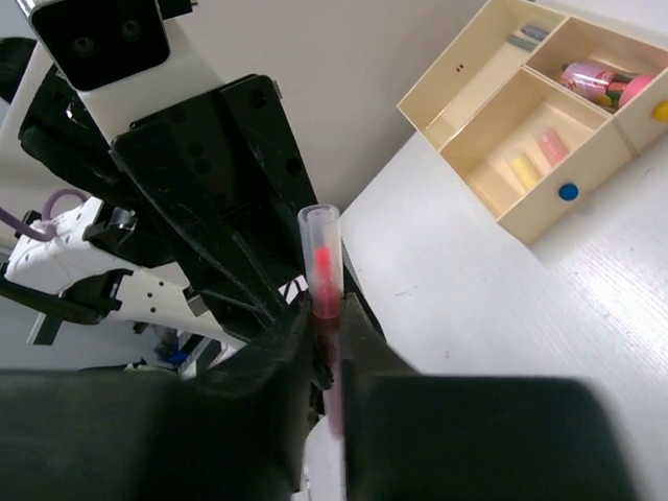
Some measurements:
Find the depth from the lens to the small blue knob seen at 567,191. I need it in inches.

17.3 inches.

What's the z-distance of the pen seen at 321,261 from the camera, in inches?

4.9 inches.

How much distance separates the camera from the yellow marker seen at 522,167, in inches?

21.1 inches.

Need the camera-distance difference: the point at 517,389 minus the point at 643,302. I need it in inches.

-13.7 inches.

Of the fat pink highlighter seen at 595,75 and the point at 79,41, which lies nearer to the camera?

The point at 79,41.

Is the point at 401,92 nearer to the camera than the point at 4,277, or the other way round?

The point at 4,277.

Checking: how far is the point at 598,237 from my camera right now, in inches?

17.1 inches.

